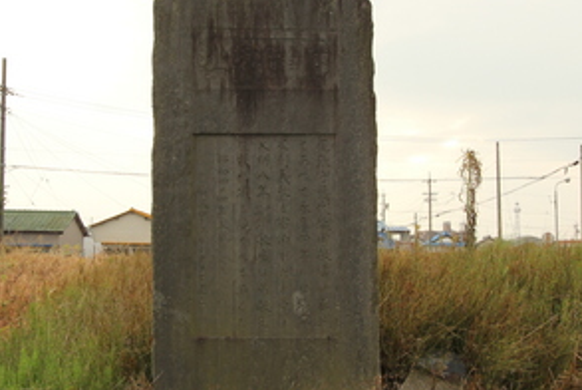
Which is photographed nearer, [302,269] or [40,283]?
[302,269]

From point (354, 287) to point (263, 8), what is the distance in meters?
1.55

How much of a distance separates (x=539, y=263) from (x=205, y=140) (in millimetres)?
3223

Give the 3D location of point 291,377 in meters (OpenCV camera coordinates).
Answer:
(-0.01, 0.94, 3.02)

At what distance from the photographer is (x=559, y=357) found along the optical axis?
336 cm

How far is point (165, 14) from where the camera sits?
124 inches

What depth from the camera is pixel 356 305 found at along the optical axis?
3.09 meters

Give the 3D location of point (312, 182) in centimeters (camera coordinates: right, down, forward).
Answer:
(11, -7, 311)

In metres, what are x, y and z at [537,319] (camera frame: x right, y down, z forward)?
(1.58, 0.80, 3.86)

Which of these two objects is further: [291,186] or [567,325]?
[567,325]

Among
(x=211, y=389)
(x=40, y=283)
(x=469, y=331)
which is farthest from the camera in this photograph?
(x=40, y=283)

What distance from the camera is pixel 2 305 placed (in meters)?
4.77

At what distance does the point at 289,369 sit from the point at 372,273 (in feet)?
2.17

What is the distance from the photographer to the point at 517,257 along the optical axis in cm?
524

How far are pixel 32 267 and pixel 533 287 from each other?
5381 mm

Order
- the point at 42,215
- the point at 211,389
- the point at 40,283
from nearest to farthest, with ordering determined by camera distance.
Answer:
the point at 211,389
the point at 40,283
the point at 42,215

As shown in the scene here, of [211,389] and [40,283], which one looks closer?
[211,389]

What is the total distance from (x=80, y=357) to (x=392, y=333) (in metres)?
1.79

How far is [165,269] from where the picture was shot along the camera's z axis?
9.90 ft

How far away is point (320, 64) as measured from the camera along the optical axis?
10.4ft

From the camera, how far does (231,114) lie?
10.2 ft

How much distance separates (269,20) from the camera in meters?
3.15

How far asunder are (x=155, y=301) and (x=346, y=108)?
1.43 meters
